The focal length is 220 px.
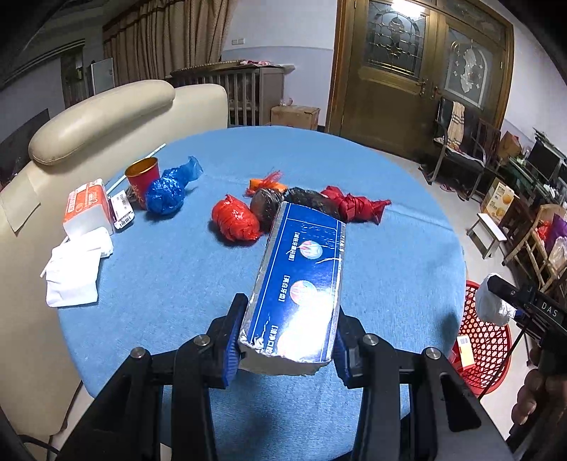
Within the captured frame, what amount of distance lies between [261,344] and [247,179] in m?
0.401

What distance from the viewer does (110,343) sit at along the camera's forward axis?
18.3cm

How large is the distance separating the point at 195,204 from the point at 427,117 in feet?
8.919

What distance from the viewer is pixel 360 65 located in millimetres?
1695

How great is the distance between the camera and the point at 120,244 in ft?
0.973

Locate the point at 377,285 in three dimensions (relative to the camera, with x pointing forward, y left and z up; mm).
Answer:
(266, -126, -55)

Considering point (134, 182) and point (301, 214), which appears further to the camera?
point (134, 182)

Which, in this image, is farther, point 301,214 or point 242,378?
point 242,378

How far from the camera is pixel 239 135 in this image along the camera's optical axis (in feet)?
2.124

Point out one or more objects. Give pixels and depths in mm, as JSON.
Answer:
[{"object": "counter", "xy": [390, 248], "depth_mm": 314}, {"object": "glossy foil-edged cardboard toothpaste box", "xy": [298, 284], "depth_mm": 97}]

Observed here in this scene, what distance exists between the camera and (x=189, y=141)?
0.623 metres

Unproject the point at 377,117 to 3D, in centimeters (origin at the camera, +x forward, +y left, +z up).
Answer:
(207.4, -112.4, 148.1)

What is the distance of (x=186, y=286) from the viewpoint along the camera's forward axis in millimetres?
254

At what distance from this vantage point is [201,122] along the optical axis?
0.759m

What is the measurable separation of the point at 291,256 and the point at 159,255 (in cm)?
26.0

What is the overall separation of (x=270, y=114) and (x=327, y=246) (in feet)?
7.742

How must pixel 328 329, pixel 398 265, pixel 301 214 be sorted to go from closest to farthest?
pixel 328 329 → pixel 301 214 → pixel 398 265

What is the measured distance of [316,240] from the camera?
0.112 metres
